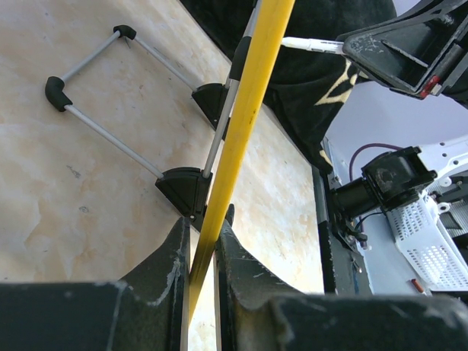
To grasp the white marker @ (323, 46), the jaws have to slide right.
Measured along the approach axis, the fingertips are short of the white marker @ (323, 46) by 20 cm.
